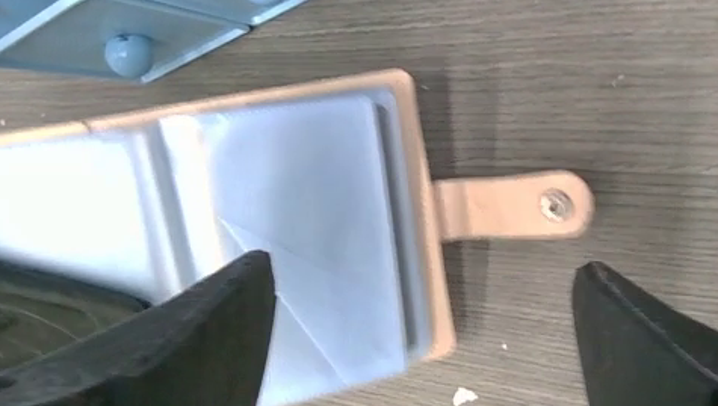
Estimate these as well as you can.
Prompt: distance from camera to point (378, 269)?
Response: 21.3 centimeters

Prompt: distance from camera to point (537, 334)?
Response: 23.1 centimeters

Prompt: distance from camera to point (508, 186)?
Response: 22.0 centimeters

